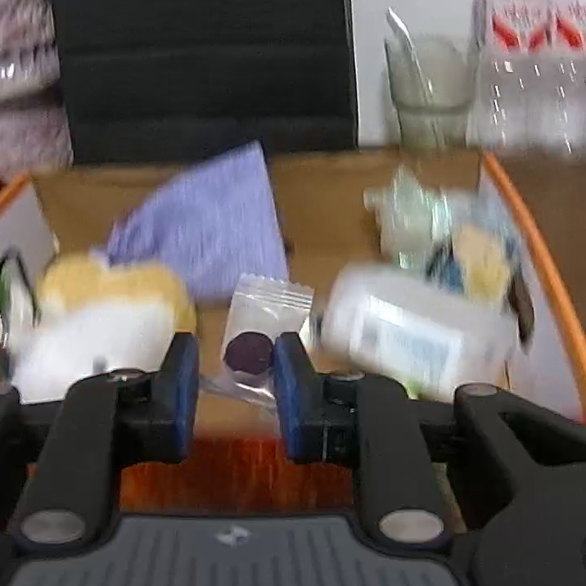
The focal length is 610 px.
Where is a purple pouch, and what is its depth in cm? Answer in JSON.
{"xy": [209, 225], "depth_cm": 38.7}
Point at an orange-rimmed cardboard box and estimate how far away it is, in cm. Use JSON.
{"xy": [50, 214], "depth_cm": 44.9}
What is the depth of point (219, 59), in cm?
48.9
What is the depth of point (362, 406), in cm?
8.8
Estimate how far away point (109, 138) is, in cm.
54.4
